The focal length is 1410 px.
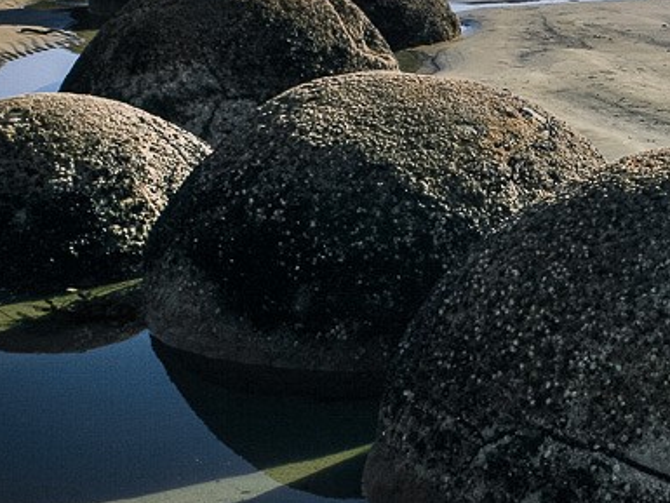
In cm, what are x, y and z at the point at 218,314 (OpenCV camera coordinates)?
(-43, 24, 541)

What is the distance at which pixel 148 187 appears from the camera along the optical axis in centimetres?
662

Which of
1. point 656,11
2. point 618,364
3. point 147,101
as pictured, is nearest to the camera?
point 618,364

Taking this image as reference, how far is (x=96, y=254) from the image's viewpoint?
6.44m

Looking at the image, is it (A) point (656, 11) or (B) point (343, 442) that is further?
(A) point (656, 11)

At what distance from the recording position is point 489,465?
3741 millimetres

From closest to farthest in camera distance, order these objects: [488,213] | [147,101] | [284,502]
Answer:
1. [284,502]
2. [488,213]
3. [147,101]

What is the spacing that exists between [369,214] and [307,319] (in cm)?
45

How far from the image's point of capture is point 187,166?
6853mm

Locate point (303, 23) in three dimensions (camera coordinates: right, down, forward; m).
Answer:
(-0.17, -1.33, 8.39)

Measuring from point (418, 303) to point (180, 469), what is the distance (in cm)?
107

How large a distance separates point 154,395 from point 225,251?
60 cm

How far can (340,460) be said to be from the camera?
4.63 metres

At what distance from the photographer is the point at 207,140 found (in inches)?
321

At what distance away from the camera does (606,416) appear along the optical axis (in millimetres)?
3529

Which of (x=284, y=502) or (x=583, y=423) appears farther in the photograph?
(x=284, y=502)

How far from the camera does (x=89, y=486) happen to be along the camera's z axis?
4.56 meters

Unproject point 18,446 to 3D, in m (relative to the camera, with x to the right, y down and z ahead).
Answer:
(-1.03, 0.65, 4.86)

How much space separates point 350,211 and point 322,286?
0.29 m

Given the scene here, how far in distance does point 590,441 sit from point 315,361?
5.97 feet

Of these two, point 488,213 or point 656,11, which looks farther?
point 656,11

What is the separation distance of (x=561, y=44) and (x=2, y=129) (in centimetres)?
611

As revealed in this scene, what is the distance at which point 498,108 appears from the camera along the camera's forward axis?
5.43 meters
